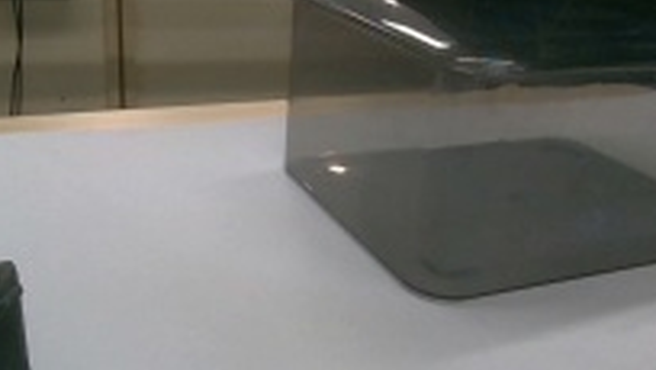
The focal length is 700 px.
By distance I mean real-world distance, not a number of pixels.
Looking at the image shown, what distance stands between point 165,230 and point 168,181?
0.06 m

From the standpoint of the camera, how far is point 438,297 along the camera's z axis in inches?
11.53

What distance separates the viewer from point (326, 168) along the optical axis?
0.35 m

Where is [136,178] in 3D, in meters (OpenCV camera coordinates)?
(-0.104, -0.003, 0.373)

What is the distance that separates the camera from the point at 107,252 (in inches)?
11.83

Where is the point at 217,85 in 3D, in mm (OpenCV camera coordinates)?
(-266, -234, 1668)

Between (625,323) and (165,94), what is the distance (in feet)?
4.72

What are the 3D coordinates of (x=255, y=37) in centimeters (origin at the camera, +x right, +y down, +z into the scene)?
(-17.3, -34.4, 166.5)

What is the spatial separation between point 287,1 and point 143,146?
1.32 meters

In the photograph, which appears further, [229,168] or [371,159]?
[229,168]

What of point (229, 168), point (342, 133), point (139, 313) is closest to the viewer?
point (139, 313)

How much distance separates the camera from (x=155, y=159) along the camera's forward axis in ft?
1.31

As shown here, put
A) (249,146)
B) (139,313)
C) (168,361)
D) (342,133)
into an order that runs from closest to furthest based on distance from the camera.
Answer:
1. (168,361)
2. (139,313)
3. (342,133)
4. (249,146)

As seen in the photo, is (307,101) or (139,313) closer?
(139,313)

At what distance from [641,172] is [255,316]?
0.577 ft

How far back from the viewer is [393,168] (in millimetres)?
299

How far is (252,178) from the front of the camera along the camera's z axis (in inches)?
15.29

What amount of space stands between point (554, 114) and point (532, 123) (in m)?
0.01

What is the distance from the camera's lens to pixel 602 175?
0.30 meters

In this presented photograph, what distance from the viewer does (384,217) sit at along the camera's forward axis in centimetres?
31.0

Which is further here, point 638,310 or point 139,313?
point 638,310

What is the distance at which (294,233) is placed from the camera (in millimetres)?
335

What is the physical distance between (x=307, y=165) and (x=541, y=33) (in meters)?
0.14
